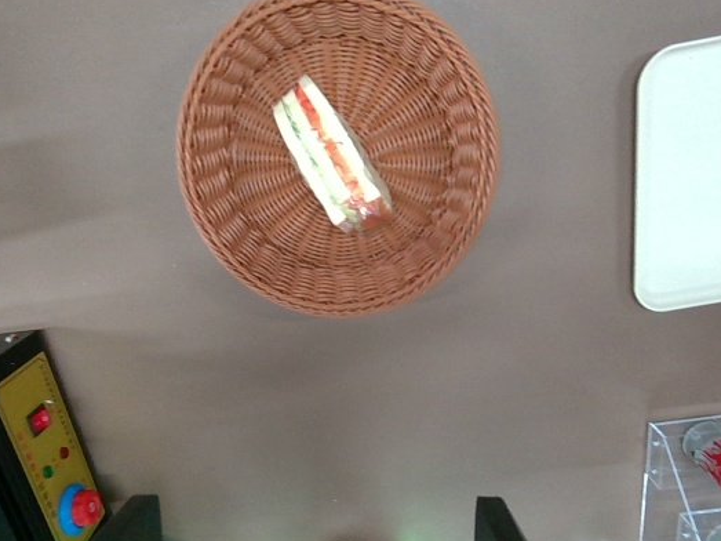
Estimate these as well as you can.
the reddish-brown wicker basket @ (393, 69) less than 200 mm from the end effector fingertips No.
